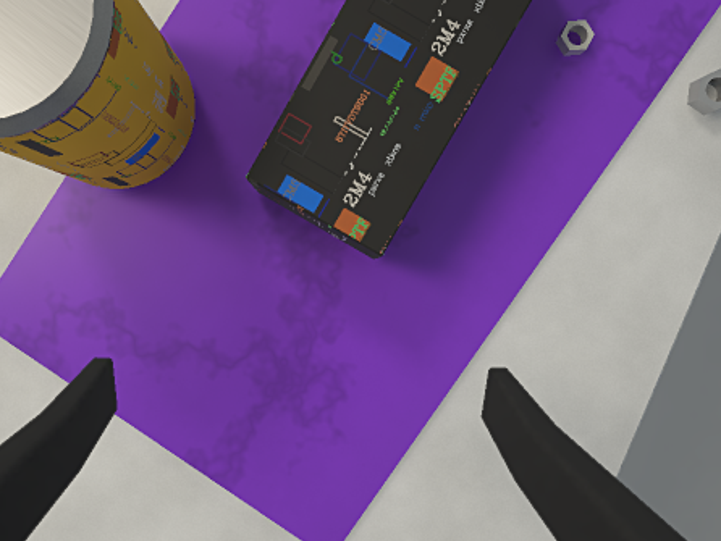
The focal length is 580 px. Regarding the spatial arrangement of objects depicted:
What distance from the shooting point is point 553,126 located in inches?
10.96

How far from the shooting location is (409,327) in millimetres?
274

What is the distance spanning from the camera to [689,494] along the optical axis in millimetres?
1088

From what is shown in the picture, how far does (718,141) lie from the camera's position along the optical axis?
0.28m

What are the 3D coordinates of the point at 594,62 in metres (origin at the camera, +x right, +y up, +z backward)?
(0.106, 0.095, -0.280)

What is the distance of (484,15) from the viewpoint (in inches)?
9.14

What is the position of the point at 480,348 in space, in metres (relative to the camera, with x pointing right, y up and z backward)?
(0.057, -0.037, -0.278)

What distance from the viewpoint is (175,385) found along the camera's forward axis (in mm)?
268

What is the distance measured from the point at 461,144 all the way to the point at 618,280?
0.320 feet

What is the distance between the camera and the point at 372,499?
0.27m

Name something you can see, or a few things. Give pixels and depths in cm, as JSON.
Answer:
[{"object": "box", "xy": [404, 67], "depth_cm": 23.0}, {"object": "can", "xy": [25, 42], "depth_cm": 15.8}, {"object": "nut", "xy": [574, 28], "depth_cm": 27.6}]

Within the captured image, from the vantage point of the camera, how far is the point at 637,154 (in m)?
0.28
